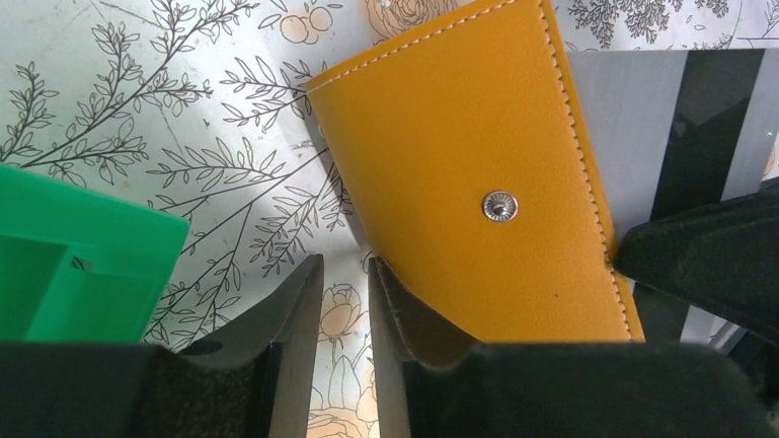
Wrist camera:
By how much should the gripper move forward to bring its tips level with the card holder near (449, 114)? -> 10mm.
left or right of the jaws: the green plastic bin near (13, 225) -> Left.
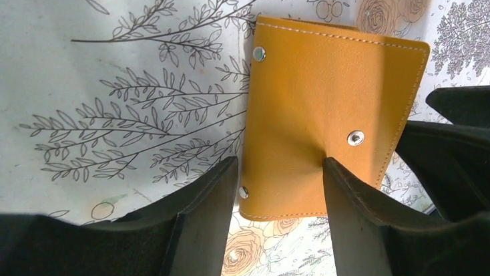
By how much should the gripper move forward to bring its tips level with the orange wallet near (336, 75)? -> 18mm.
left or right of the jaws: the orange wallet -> Right.
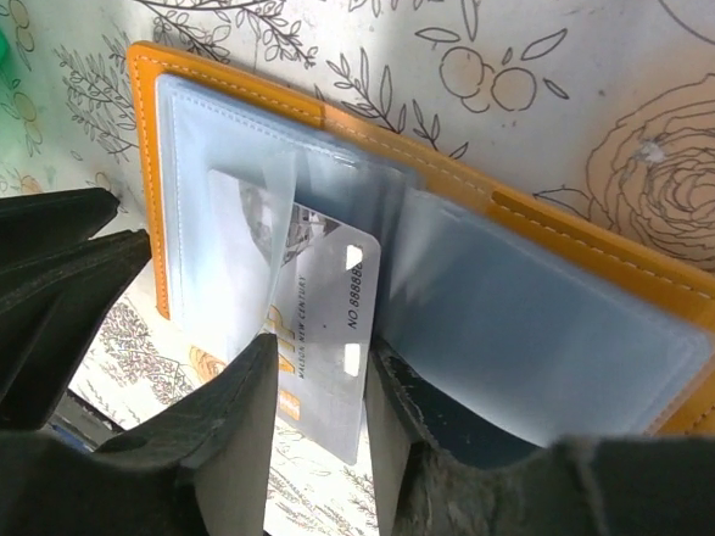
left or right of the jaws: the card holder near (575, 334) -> Right.
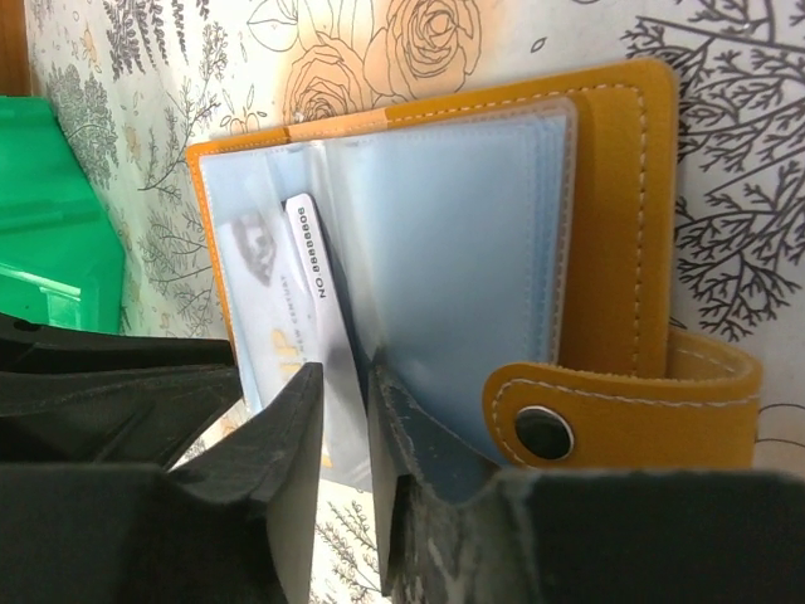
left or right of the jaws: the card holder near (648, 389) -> Right.
